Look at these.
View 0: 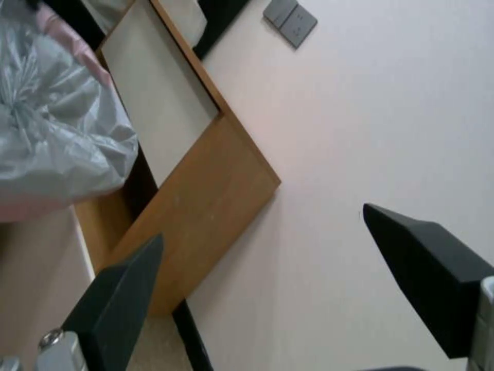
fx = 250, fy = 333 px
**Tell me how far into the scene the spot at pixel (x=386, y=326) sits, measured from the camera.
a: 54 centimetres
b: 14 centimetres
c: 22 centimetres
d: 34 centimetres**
a

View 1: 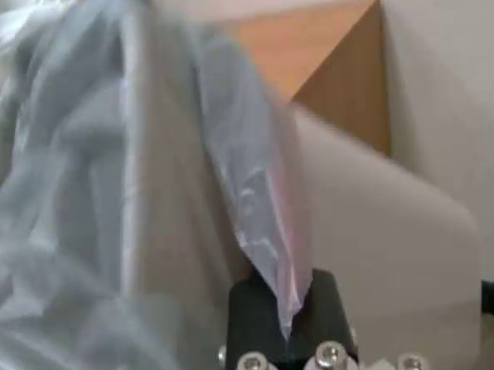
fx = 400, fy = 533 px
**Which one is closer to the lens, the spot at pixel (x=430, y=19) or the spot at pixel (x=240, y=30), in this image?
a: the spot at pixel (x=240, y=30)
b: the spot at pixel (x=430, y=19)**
b

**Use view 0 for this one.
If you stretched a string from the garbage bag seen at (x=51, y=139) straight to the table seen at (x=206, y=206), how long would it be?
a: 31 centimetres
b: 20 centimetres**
a

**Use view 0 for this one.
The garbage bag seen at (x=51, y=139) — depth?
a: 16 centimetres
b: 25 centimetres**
b

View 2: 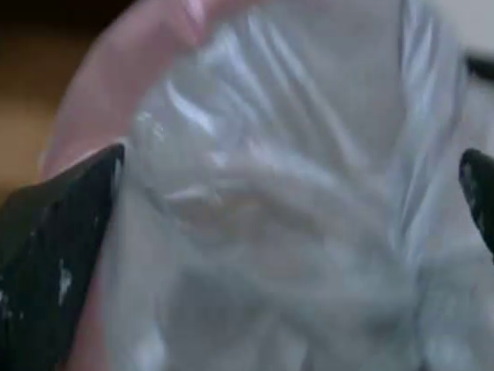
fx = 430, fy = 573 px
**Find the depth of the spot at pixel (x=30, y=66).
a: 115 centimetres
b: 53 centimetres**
b

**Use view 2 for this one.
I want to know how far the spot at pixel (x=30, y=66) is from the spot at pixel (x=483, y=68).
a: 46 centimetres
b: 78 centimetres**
b

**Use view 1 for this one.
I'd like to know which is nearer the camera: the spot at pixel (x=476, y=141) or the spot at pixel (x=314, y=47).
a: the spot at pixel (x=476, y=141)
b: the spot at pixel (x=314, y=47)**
b

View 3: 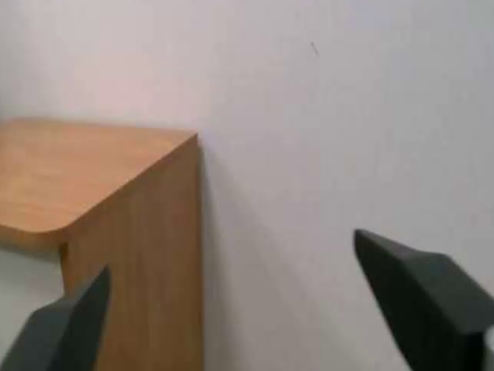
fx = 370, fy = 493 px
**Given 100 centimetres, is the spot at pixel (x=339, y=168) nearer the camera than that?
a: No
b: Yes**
b

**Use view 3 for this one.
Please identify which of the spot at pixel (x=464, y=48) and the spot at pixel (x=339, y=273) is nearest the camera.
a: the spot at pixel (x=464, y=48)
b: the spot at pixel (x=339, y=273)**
a

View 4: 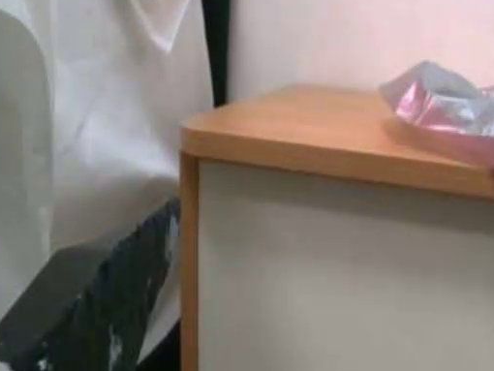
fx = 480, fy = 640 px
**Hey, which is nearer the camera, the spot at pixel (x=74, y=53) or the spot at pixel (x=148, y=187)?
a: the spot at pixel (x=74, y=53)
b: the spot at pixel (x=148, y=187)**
a

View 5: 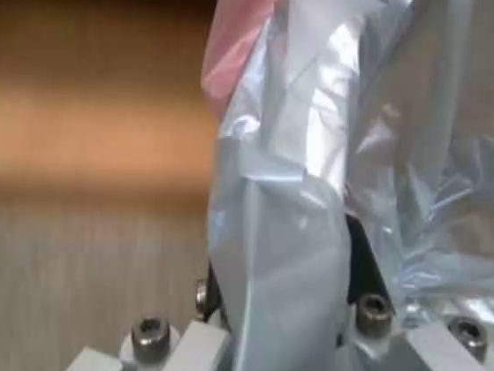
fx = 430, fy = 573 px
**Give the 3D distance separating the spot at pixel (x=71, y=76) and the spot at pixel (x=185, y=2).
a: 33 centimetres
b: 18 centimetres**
b

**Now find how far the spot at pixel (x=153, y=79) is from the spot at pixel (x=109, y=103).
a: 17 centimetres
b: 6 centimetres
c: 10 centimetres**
b

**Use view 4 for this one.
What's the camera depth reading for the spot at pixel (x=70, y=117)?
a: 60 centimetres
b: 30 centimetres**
b

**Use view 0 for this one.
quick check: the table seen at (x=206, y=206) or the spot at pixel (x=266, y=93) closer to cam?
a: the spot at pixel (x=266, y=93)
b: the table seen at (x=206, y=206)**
b

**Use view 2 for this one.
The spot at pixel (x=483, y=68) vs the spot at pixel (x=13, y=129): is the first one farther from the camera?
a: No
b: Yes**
b

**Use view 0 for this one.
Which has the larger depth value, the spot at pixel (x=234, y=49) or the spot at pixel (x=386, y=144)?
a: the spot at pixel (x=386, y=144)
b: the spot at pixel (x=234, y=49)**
b

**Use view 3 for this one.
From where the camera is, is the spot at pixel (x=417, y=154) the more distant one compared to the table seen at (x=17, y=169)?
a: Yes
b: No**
a

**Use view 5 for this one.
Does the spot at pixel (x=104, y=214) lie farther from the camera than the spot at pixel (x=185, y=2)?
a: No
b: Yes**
a

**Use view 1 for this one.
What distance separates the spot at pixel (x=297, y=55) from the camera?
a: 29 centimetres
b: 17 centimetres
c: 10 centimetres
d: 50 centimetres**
d

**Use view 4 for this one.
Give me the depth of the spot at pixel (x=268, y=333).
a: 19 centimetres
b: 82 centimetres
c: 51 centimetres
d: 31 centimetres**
d

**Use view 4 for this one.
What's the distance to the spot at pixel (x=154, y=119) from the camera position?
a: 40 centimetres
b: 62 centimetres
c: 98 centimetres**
a

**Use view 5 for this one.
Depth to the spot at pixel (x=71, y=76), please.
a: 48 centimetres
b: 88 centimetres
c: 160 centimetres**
a

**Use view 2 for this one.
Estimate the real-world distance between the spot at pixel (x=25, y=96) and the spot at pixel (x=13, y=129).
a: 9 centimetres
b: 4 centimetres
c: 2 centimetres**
b

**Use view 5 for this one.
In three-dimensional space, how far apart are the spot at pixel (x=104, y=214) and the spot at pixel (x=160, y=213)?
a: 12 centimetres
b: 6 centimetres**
b

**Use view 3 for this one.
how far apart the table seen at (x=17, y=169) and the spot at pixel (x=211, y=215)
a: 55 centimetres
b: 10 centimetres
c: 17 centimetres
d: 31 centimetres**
d

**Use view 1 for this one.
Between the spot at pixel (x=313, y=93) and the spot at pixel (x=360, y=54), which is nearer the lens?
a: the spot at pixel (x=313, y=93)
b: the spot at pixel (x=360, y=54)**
a

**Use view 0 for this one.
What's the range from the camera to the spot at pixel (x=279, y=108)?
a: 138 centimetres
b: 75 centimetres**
b

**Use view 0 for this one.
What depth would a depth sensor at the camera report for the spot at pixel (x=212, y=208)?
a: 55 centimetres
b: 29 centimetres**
a

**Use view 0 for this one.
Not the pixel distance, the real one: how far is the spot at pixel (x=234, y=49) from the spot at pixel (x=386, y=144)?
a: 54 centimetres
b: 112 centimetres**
a

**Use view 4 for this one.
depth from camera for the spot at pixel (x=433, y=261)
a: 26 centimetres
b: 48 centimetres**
a

